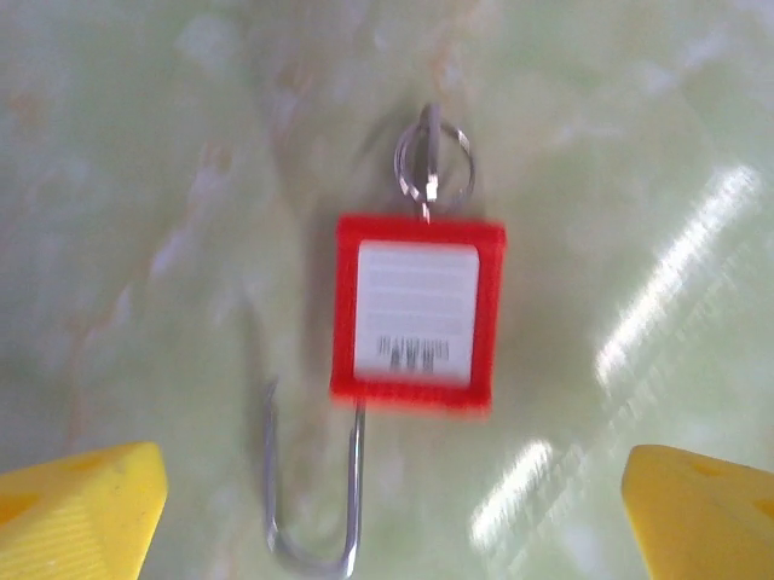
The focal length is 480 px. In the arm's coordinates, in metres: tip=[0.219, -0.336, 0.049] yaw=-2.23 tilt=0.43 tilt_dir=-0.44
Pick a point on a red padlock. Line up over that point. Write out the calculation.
Red padlock: pixel (417, 312)
Spot straight below the gripper: (400, 408)
Offset right in the picture ≈ 0.004 m
Offset up in the picture ≈ 0.023 m
Picture right, in the arm's axes = (cos(yaw), sin(yaw)) = (cos(-2.23), sin(-2.23)) = (-0.612, -0.790)
Picture up, in the arm's axes = (-sin(yaw), cos(yaw)) = (0.790, -0.612)
Move = offset right × picture right + offset up × picture up = 0.004 × (-0.612, -0.790) + 0.023 × (0.790, -0.612) = (0.016, -0.017) m
Goal = tip + move = (0.219, -0.336) + (0.016, -0.017) = (0.235, -0.353) m
Distance to move = √(0.016² + (-0.017)²) = 0.023 m
Lined up already (within 0.02 m)? 0.023 ≥ 0.02, so no
